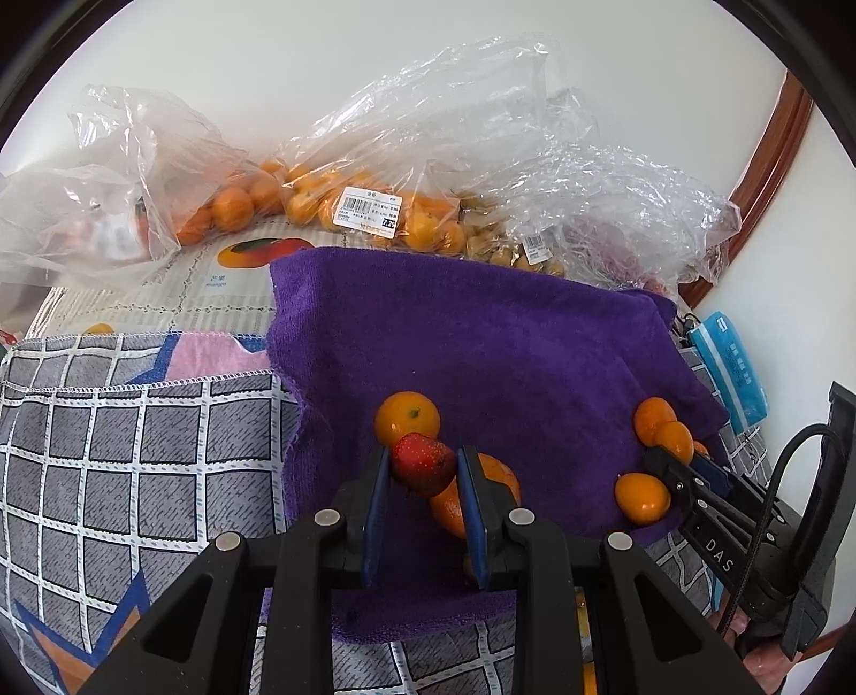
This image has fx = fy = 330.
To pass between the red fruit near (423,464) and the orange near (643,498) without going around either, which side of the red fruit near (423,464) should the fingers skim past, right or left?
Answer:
right
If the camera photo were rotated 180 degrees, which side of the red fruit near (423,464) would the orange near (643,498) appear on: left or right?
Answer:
left
